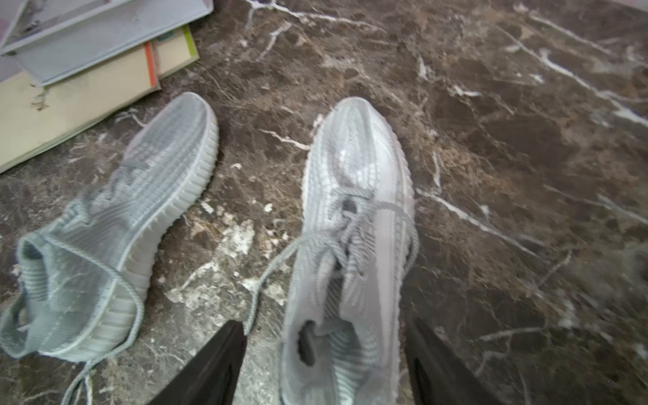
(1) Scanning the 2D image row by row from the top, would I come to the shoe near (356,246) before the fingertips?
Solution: Yes
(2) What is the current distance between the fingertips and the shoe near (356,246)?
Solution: 5.8cm
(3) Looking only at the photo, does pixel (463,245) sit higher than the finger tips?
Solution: Yes
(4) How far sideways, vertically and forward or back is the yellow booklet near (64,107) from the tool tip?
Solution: Left by 35.1cm, up by 5.9cm, forward by 26.2cm
